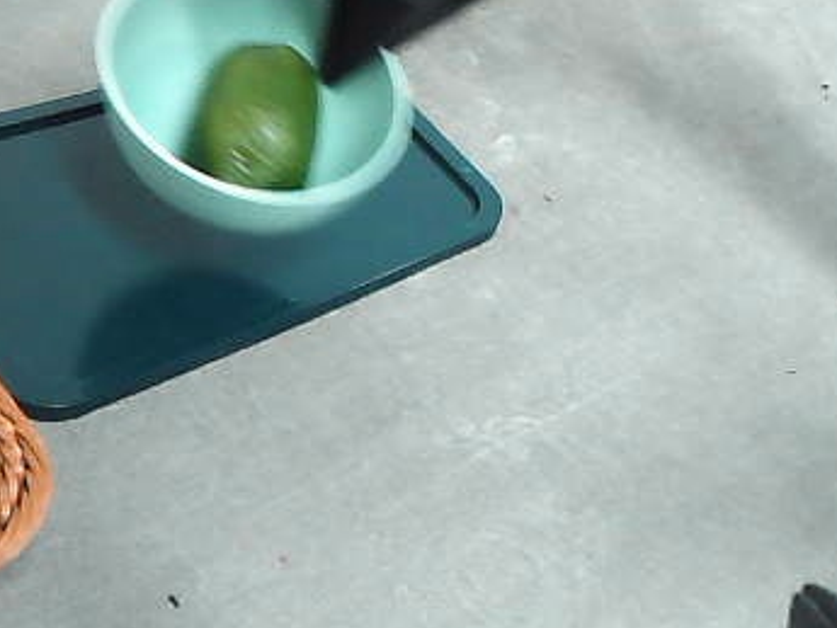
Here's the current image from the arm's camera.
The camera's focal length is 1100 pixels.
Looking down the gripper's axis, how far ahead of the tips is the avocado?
35.7 centimeters

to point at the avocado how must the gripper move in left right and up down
left: 5.3 centimeters / up: 0.6 centimeters

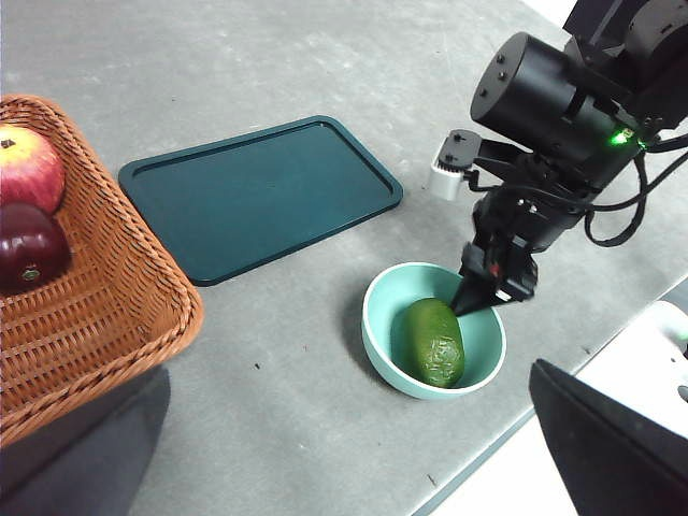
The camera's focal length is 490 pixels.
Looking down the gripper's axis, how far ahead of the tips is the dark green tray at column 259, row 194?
38.6 centimeters

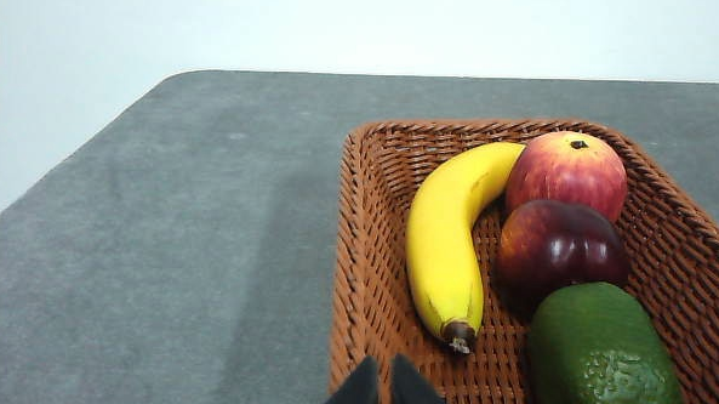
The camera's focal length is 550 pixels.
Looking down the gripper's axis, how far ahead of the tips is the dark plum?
14.6 centimeters

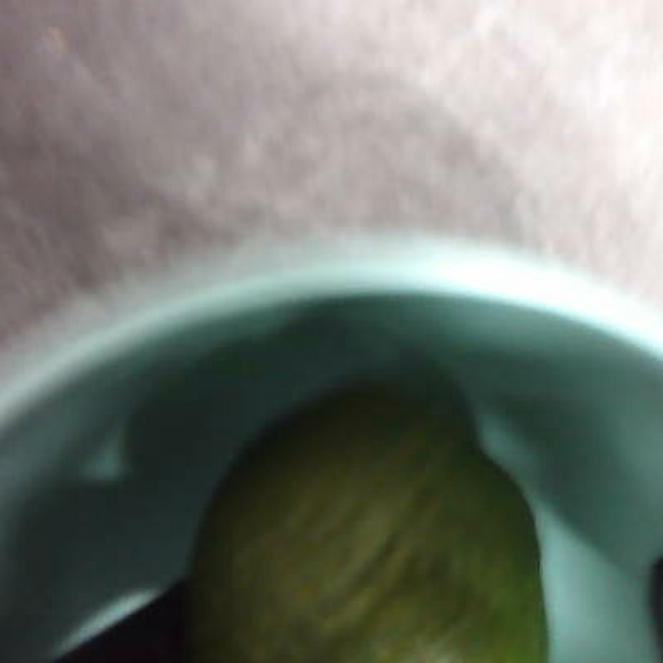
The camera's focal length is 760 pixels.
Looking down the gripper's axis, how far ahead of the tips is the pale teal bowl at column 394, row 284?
1.6 centimeters

